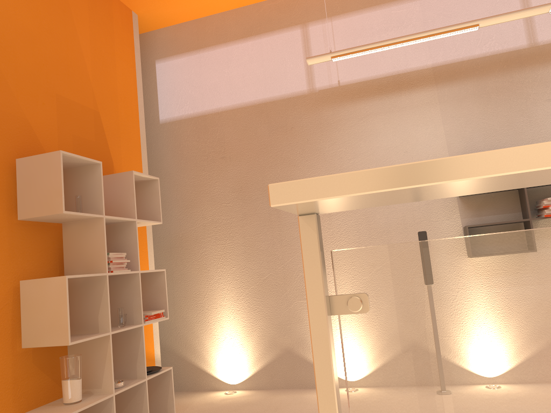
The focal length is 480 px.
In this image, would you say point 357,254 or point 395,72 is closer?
point 357,254

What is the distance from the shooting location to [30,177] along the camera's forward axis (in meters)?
3.04

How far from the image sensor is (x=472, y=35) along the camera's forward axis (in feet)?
14.0

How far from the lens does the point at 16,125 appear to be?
10.5ft

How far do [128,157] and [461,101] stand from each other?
3.06 m

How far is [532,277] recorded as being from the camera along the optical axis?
0.68 metres

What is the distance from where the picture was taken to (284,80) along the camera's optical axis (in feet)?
15.6

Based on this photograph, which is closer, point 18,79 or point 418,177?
point 418,177

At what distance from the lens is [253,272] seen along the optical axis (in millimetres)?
4665

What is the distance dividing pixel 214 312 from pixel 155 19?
3.12 m

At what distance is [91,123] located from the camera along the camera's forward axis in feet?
13.0

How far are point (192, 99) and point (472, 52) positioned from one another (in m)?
2.75

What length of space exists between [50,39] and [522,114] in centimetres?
388

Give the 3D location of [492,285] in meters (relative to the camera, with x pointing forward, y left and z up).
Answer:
(0.69, -0.31, -0.11)

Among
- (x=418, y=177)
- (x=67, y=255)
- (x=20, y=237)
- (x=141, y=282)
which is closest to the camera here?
(x=418, y=177)

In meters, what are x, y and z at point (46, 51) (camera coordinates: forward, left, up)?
(3.56, 1.71, 1.16)

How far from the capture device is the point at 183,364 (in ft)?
15.7

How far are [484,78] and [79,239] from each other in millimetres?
3599

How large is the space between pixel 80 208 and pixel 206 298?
1.91 m

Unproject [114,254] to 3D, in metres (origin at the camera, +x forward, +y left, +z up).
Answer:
(3.44, 1.16, -0.35)

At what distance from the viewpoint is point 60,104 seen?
143 inches

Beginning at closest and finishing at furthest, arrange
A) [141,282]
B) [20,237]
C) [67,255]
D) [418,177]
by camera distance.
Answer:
[418,177] → [20,237] → [67,255] → [141,282]

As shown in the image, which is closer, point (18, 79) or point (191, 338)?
point (18, 79)
